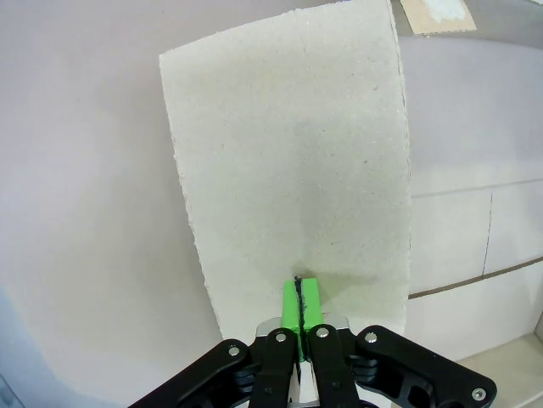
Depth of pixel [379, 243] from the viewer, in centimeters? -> 13.9 centimeters
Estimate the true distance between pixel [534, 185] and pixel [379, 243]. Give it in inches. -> 8.6 inches
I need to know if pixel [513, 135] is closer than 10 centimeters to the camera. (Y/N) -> N
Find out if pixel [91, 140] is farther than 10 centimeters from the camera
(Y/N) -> Y
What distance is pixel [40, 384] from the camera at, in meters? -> 0.370 meters
